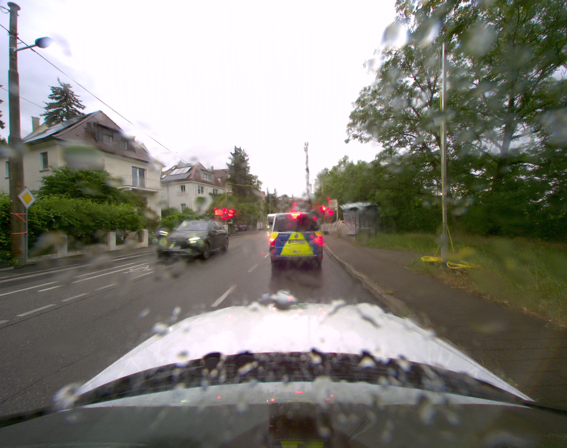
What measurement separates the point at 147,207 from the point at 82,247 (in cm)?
1385

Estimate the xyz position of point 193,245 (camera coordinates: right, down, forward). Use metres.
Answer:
(-4.03, 0.98, 9.06)

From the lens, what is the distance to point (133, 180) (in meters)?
20.8

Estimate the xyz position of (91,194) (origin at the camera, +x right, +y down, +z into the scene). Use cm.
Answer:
(-1281, -182, 1385)

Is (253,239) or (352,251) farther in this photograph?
(253,239)

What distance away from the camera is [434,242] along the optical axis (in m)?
11.6

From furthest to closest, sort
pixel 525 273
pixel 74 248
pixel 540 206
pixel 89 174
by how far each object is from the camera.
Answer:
pixel 89 174
pixel 74 248
pixel 540 206
pixel 525 273

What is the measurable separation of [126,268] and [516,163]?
1931 cm

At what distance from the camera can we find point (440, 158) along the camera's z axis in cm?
533

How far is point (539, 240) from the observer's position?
9.10 meters

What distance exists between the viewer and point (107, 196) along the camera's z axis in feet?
47.1

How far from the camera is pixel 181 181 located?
34579 mm

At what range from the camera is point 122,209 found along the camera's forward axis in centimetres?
1248

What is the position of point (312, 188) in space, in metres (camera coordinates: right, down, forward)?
(6.69, -9.35, 57.94)

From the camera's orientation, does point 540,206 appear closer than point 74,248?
Yes

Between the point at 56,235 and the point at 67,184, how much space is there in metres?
5.53

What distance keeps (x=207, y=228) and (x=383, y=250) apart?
29.0 feet

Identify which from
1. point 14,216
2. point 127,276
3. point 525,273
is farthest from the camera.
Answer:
point 14,216

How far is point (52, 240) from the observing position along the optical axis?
9907 millimetres

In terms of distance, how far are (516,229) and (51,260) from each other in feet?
72.2

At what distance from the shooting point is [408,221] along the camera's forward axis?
1701 cm

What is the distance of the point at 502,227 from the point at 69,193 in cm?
2407
